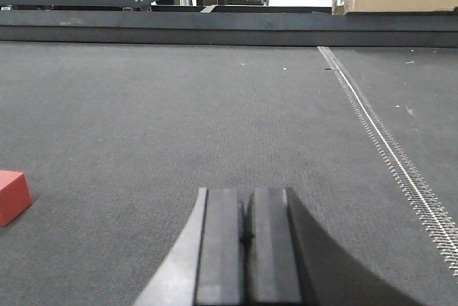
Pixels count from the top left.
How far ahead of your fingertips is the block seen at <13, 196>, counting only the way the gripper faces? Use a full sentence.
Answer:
To be level with the block seen at <13, 196>, the gripper must still advance 17.8 cm.
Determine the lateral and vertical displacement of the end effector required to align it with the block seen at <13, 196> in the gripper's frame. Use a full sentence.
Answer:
To center the block seen at <13, 196> on the tool axis, the gripper moves 19.6 cm left and 11.6 cm down.
